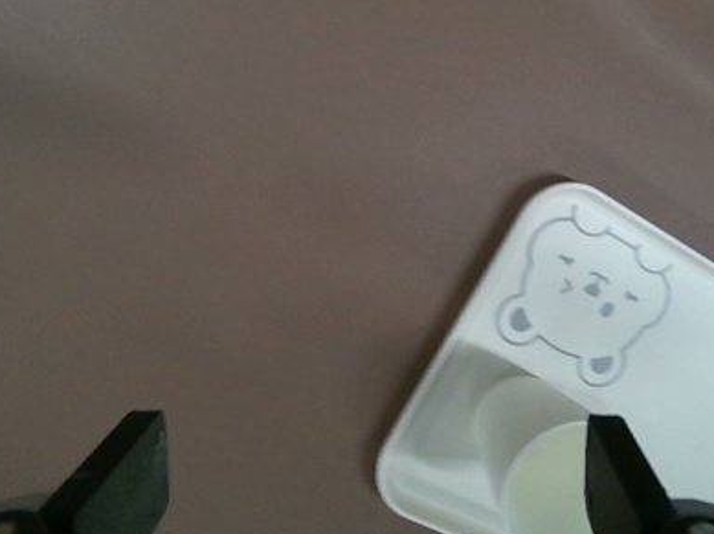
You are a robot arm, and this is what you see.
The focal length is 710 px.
jaw tips to the cup forward along the tool axis: 18.1 centimeters
the cup lateral displacement from the gripper axis: right: 6.5 centimeters
